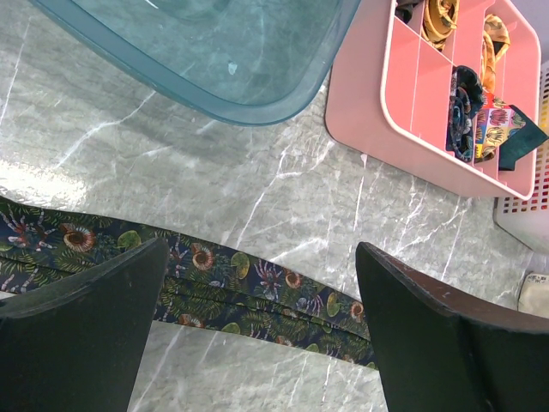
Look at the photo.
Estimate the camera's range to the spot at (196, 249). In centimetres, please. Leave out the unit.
26.9
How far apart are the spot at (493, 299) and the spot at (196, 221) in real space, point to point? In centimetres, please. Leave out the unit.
51.3
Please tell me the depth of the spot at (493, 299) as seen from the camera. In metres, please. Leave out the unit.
0.535
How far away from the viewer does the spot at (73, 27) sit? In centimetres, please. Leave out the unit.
15.9
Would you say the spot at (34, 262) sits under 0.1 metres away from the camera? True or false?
False.
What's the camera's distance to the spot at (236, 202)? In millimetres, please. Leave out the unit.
291
